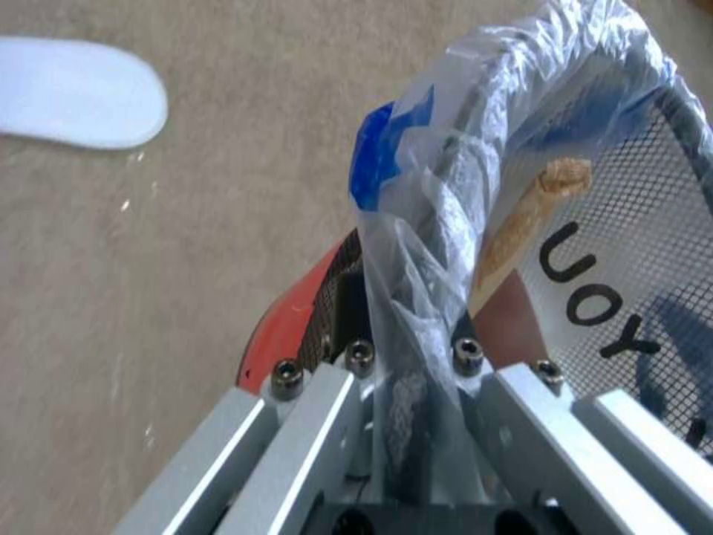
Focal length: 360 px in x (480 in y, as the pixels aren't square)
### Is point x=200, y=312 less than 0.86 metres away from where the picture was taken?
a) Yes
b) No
a

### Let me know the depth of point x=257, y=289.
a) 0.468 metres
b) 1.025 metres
a

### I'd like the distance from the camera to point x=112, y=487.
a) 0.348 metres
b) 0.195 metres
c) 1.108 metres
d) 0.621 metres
a

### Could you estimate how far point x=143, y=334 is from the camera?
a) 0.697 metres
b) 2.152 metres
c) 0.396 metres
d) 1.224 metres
c

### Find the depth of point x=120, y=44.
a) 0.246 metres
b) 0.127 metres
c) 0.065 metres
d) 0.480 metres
d

